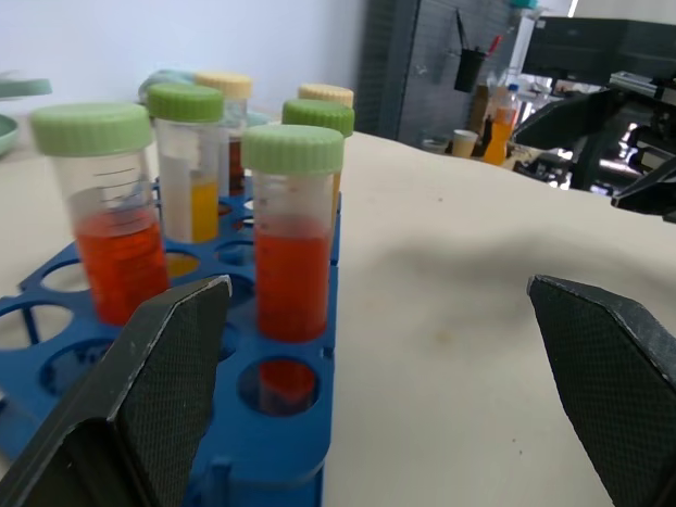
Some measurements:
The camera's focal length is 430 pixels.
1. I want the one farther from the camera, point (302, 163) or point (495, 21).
Point (495, 21) lies farther out.
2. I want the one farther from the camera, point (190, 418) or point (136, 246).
Point (136, 246) lies farther out.
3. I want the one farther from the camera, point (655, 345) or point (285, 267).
Point (285, 267) lies farther out.
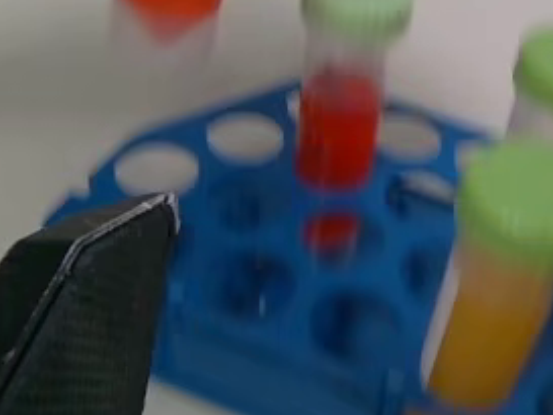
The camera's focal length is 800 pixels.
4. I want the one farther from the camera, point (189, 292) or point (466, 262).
Point (189, 292) lies farther out.
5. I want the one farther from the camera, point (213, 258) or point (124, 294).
Point (213, 258) lies farther out.
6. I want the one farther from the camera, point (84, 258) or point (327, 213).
Point (327, 213) lies farther out.
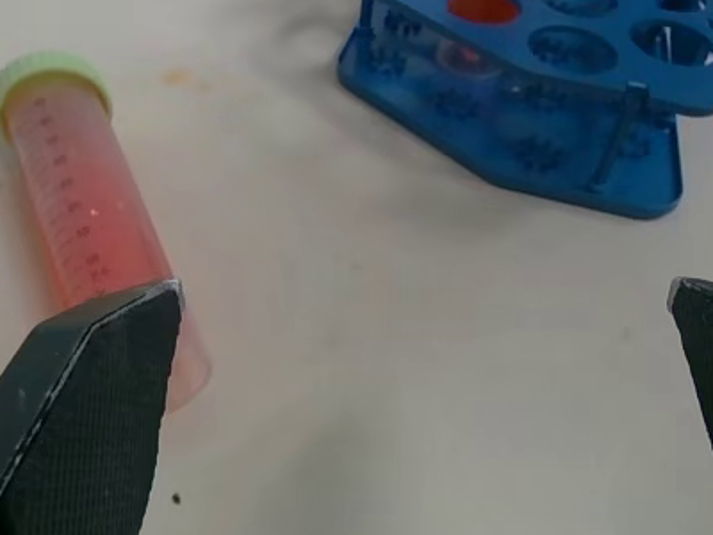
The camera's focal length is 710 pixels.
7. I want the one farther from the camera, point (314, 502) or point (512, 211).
Point (512, 211) lies farther out.
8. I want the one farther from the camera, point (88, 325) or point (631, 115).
Point (631, 115) lies farther out.
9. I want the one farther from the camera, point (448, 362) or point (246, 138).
Point (246, 138) lies farther out.
